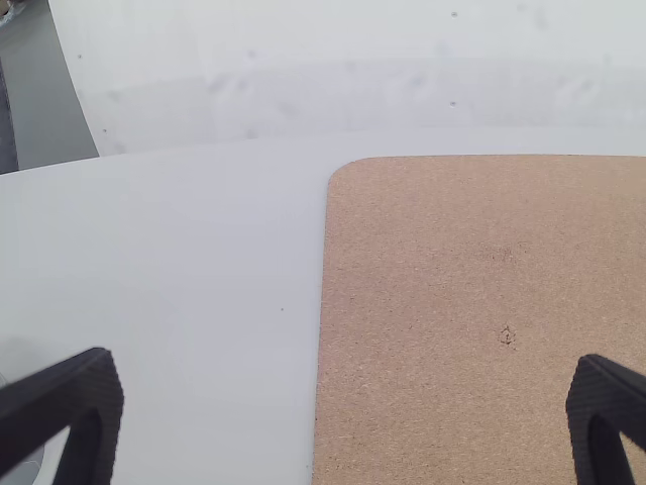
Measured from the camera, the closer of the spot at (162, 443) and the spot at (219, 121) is the spot at (162, 443).
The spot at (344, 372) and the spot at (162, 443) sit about 126 millimetres from each other.
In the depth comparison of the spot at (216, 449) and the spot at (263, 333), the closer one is the spot at (216, 449).
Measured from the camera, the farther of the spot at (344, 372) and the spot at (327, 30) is the spot at (327, 30).
